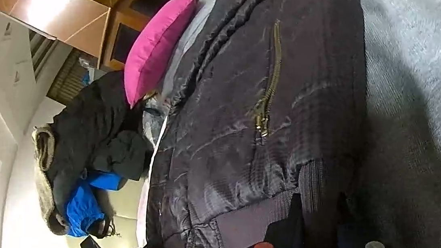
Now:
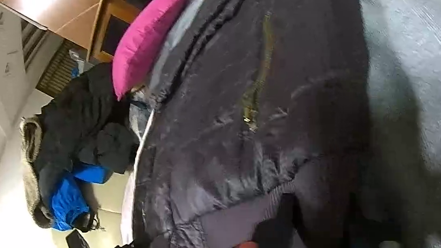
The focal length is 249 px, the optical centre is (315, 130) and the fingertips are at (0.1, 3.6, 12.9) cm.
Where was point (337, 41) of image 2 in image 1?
[343, 51]
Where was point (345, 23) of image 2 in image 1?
[351, 32]
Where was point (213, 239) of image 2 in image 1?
[227, 239]
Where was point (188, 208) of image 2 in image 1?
[205, 209]
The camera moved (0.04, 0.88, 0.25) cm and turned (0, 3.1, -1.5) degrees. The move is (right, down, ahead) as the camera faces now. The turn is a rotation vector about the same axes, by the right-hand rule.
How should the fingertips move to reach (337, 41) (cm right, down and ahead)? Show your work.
Match in image 1: (343, 51)
Lens distortion: too large to triangulate
Depth ≈ 14.0 cm
Right of the camera ≈ 1.3 cm
Down from the camera ≈ -5.3 cm
From the fingertips = (right, down, depth) − fingertips = (1.3, -5.3, 14.0) − (0.1, 3.6, 12.9) = (1.2, -8.9, 1.1) cm
Is that point where the fingertips would close? no
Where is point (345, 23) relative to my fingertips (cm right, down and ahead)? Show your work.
Match in image 1: (351, 32)
Lens distortion: too large to triangulate
Depth ≈ 14.8 cm
Right of the camera ≈ 1.9 cm
Down from the camera ≈ -6.8 cm
From the fingertips = (right, down, depth) − fingertips = (1.9, -6.8, 14.8) − (0.1, 3.6, 12.9) = (1.8, -10.4, 1.9) cm
Is that point where the fingertips would close? no
